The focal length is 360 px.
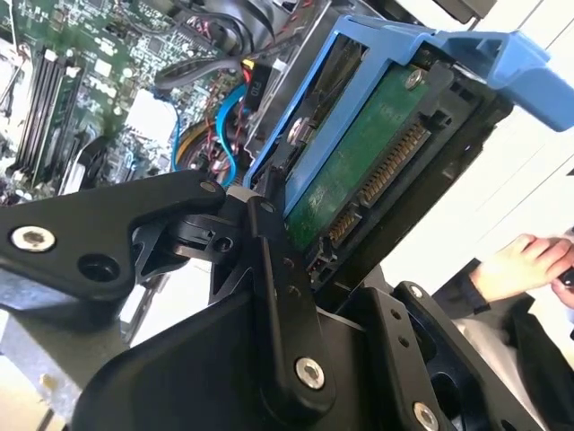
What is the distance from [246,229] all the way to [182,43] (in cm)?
29.5

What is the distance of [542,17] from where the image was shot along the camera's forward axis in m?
0.33

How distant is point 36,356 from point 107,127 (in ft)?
1.20

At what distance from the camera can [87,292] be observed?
0.06 meters

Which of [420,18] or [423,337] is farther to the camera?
[420,18]

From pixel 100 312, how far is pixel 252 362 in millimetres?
30

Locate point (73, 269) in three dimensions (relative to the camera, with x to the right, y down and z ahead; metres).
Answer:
(-0.038, 0.010, 0.064)

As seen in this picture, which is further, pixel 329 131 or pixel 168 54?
pixel 168 54

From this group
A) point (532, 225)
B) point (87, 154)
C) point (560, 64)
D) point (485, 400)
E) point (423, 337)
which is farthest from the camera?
point (532, 225)

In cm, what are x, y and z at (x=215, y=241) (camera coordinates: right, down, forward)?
(-2.1, 0.8, 10.7)

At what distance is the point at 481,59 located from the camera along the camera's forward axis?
0.09m

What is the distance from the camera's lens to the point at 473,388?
0.09 metres

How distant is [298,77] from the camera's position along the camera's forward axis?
0.23 m

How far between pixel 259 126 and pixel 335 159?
0.13 metres

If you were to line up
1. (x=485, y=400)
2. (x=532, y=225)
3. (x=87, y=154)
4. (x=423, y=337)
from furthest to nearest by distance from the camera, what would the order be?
(x=532, y=225), (x=87, y=154), (x=423, y=337), (x=485, y=400)

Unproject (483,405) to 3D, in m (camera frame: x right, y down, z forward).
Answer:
(0.047, 0.046, 0.084)

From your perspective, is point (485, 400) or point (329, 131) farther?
point (329, 131)

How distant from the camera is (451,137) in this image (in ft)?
0.28

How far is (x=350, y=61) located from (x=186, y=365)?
12.9 cm

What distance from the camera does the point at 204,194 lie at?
105 millimetres

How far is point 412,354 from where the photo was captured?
0.09 metres

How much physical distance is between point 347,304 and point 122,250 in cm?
6.9

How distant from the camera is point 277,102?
0.765 feet
